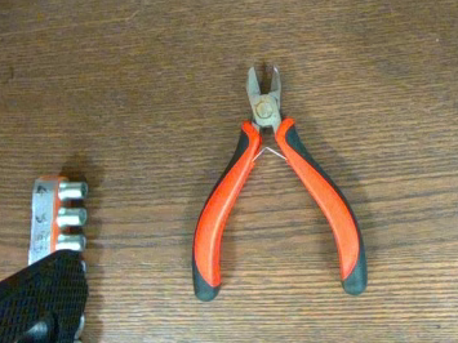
(1) how far forward along the approach axis is the metal bit holder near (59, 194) relative to the finger tips
No need to be exact. Tell me briefly.
Solution: 4 inches ahead.
(2) How much farther forward along the gripper's pointing direction is the handle near (332, 203) than the fingertips? No need to be exact. Tell me briefly.
Solution: 3 inches forward.
(3) How far do the fingertips need to slide left or right to match up with the metal bit holder? No need to be exact. Answer in a sentence.
Solution: My estimate is 4 inches left.
